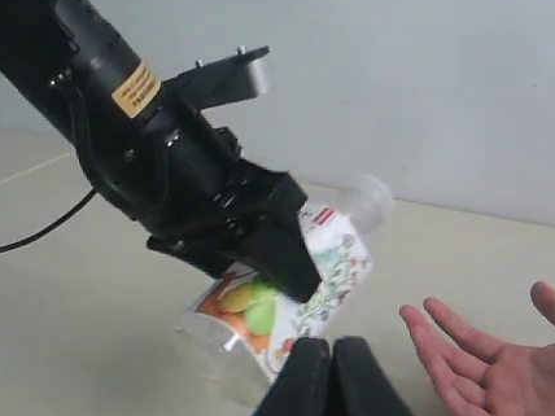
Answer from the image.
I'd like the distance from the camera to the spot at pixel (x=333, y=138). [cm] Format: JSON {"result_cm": 85.6}
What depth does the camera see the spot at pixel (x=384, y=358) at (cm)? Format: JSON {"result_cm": 55.6}
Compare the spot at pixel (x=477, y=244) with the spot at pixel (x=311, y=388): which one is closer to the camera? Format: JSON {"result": "spot at pixel (x=311, y=388)"}
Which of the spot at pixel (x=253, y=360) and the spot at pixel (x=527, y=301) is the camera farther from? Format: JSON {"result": "spot at pixel (x=527, y=301)"}
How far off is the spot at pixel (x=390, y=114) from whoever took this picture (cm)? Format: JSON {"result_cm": 79.0}
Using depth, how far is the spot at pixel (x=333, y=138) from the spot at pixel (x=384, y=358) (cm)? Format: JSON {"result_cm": 37.6}
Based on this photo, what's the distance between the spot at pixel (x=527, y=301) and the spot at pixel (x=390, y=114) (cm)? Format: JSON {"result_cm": 29.5}
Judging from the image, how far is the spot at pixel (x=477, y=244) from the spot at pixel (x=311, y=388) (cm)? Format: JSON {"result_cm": 65.8}
